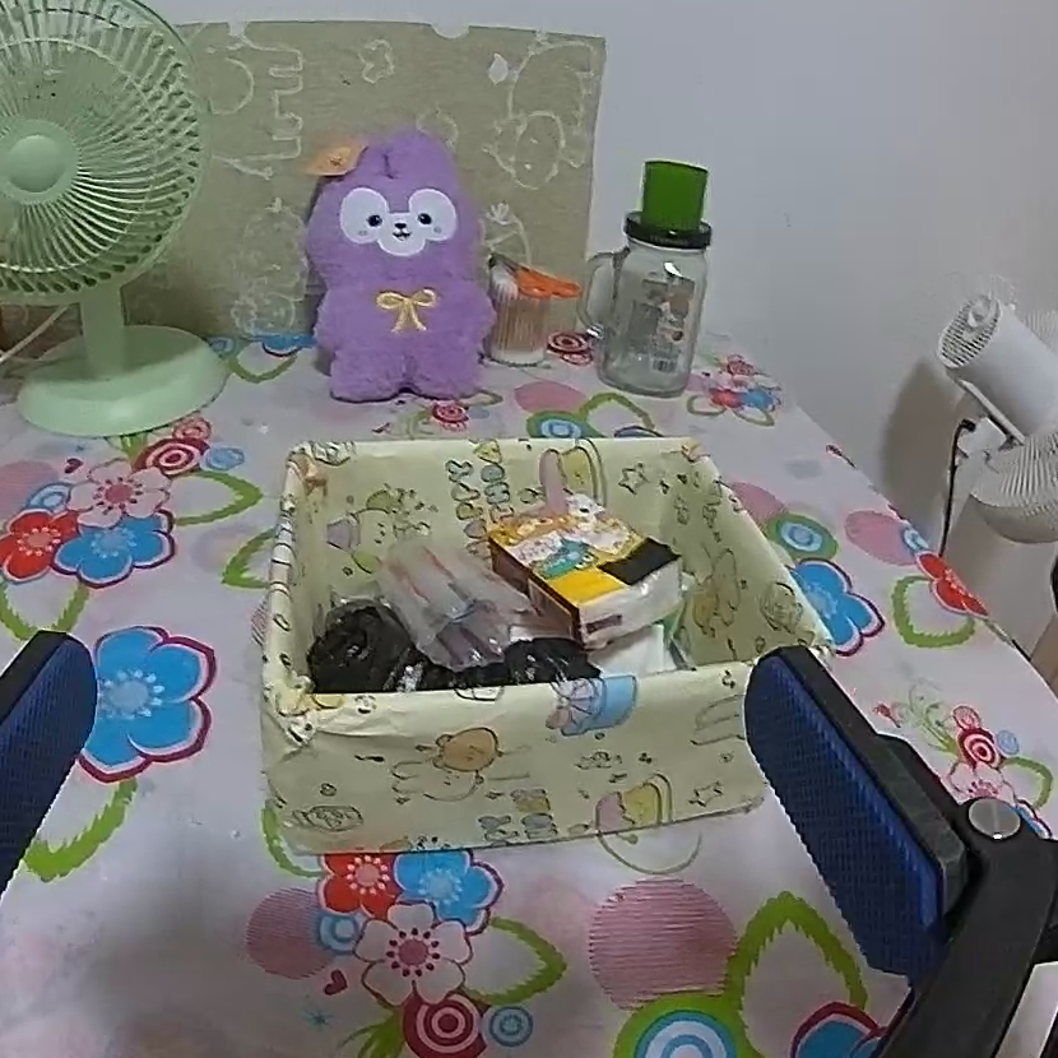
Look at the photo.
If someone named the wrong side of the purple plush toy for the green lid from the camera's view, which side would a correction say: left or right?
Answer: right
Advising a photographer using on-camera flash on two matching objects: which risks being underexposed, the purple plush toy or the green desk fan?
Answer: the purple plush toy
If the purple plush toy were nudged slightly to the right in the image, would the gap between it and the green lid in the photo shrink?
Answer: yes
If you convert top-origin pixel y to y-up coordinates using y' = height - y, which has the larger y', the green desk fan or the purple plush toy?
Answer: the green desk fan
